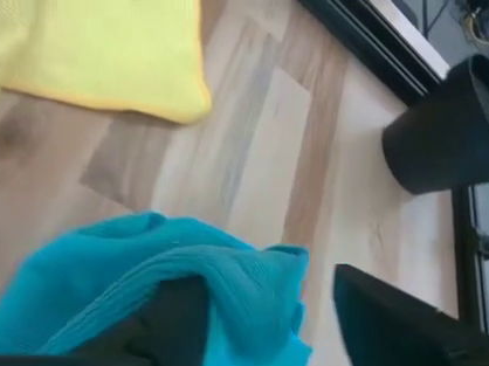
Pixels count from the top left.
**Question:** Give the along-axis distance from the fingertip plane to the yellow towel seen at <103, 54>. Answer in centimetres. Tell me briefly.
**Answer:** Something like 14.2 cm.

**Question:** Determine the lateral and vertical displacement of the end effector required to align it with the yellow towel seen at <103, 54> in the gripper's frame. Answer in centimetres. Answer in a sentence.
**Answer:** Move the gripper 8.8 cm left and 6.5 cm up.

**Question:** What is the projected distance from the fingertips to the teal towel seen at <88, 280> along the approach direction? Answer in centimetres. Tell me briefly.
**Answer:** Roughly 4.7 cm.

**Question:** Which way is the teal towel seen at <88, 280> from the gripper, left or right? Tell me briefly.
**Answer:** Left, as far as I can tell.

